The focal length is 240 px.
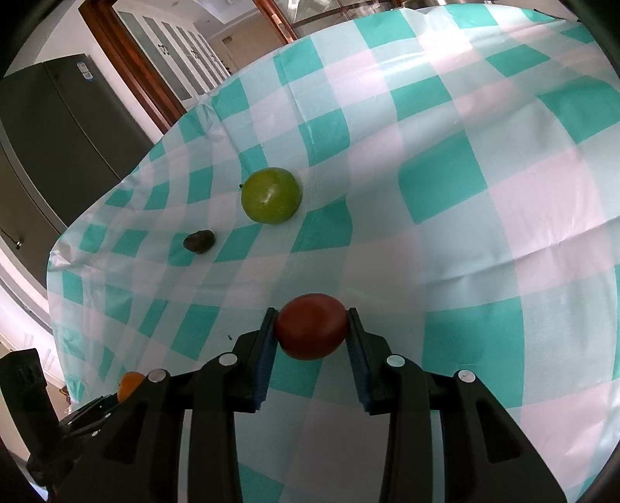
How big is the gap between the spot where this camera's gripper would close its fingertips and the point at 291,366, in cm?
3.4

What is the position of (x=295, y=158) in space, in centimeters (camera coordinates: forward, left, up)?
(26.4, 1.9, 11.5)

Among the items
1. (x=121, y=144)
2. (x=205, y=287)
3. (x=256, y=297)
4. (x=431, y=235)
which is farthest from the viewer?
(x=121, y=144)

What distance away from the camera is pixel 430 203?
12.8 cm

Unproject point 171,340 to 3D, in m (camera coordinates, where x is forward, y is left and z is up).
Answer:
(0.209, 0.146, -0.087)

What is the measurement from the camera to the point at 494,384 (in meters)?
0.075

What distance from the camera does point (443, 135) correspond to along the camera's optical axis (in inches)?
5.19

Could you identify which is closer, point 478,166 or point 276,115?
point 478,166

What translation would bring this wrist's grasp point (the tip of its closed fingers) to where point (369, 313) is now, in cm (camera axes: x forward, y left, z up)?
(0.7, -3.4, 0.3)

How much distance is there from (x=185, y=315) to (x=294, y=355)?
177 mm

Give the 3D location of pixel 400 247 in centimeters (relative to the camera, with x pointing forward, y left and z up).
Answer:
(14.8, -5.8, 0.6)

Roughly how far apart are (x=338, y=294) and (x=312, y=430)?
0.088 meters

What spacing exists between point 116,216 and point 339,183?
0.416 meters

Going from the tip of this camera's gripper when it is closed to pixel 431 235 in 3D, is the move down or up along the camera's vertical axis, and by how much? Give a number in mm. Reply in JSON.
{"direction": "up", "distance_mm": 49}

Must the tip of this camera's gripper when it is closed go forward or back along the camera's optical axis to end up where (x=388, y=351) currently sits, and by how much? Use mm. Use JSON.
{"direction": "back", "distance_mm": 45}

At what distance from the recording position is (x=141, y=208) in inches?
14.46

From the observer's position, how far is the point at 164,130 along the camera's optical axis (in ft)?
3.103

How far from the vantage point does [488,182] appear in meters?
0.092

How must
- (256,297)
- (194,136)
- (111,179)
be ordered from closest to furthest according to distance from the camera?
(256,297) → (194,136) → (111,179)

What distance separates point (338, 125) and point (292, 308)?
0.682 ft

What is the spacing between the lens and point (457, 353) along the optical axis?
0.095 metres

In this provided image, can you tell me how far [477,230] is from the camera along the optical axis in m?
0.103

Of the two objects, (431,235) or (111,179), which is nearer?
(431,235)

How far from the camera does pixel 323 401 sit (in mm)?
113

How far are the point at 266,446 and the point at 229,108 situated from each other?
36.6 cm

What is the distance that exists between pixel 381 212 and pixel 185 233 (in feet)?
0.958

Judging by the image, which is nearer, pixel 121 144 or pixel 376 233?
pixel 376 233
